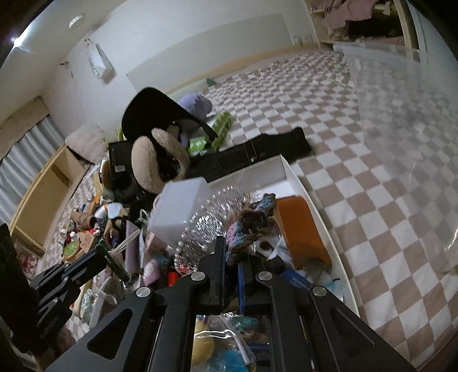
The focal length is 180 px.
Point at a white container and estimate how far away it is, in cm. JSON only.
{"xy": [180, 198], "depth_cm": 23.0}
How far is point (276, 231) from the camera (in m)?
0.237
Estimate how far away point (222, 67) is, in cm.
96.6
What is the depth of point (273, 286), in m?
0.068
